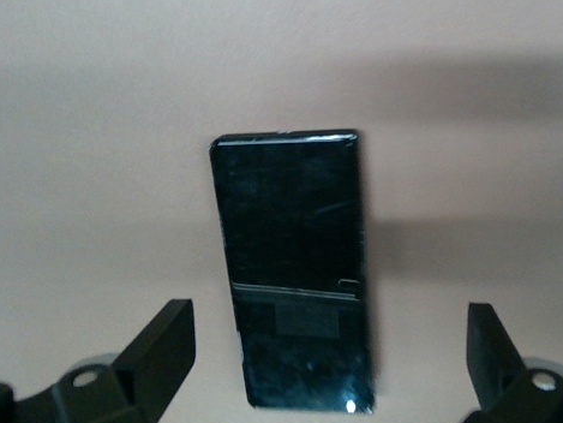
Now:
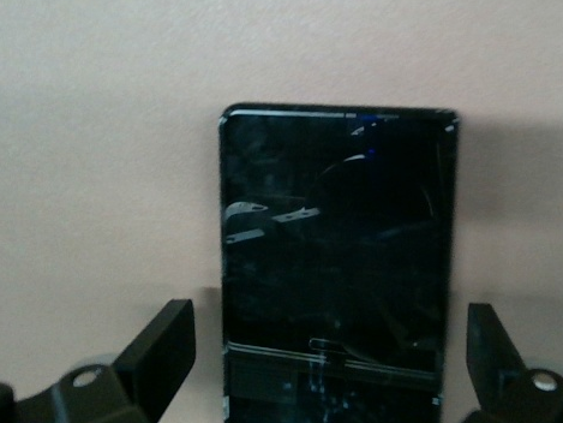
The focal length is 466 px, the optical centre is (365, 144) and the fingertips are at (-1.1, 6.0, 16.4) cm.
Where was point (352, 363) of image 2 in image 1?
[324, 294]
